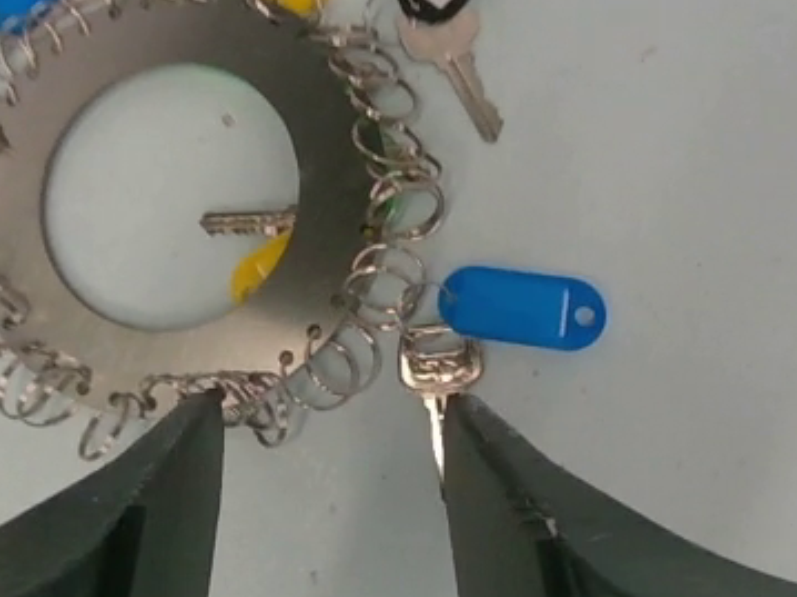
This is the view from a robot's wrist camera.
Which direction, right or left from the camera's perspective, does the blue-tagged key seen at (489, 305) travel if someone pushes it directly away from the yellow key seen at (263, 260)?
right
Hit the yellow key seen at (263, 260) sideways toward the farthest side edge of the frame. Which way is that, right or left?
right
